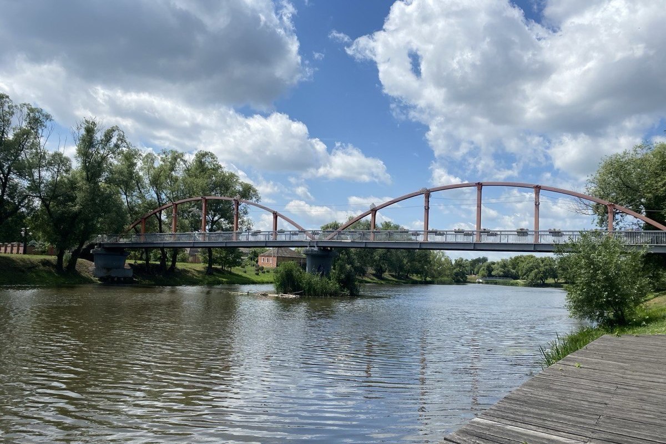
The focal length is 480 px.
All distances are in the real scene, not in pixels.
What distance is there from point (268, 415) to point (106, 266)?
186 feet

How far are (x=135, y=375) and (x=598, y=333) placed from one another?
15959 mm

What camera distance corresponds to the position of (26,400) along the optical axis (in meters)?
9.38

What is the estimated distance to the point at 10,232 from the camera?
55375mm

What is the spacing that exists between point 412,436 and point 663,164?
138ft

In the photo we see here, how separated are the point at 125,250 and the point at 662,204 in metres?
58.8

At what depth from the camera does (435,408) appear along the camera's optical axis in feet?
31.6

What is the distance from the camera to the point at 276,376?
39.9 feet

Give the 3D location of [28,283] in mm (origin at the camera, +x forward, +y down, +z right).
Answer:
(47719, 6073, -30146)

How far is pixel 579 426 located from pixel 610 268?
50.9 ft

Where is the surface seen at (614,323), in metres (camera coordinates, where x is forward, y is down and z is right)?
(20.55, 4.32, 11.99)

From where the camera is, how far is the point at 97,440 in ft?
24.3

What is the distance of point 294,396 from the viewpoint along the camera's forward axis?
10328mm

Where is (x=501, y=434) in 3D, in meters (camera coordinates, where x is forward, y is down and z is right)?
(5.79, 2.55, 2.03)

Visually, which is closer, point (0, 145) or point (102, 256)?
point (0, 145)

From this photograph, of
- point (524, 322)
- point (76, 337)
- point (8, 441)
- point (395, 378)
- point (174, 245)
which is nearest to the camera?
point (8, 441)

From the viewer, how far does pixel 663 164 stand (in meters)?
39.9

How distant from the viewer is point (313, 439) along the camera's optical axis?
7.72 metres

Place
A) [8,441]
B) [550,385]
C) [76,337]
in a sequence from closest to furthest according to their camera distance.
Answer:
[8,441] → [550,385] → [76,337]

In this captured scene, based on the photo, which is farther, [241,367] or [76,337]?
[76,337]

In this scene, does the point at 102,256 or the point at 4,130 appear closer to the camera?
the point at 4,130

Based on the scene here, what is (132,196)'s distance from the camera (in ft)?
216

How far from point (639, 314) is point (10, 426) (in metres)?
26.1
